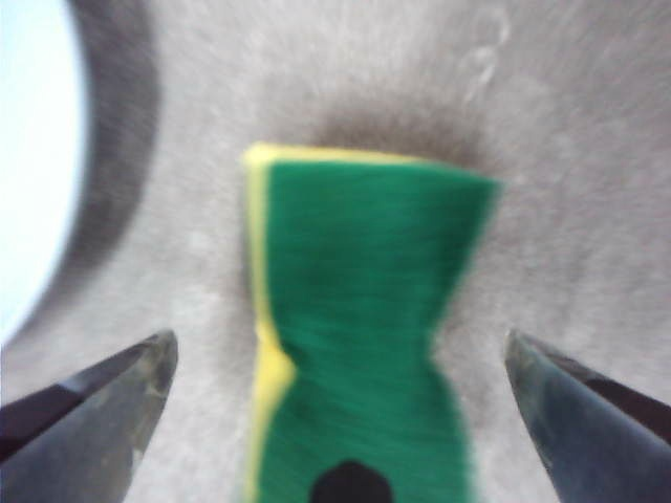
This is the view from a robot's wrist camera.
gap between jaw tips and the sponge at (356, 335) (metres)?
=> approx 0.004 metres
